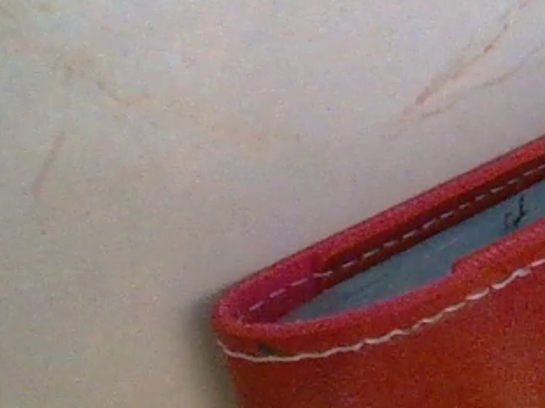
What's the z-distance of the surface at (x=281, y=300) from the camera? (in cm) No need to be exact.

roughly 7cm

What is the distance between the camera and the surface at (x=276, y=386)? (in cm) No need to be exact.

roughly 7cm

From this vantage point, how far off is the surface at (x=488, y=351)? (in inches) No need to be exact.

roughly 3in

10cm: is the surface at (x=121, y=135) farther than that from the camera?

no

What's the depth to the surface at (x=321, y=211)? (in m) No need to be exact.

roughly 0.07m

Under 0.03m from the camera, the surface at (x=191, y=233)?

no

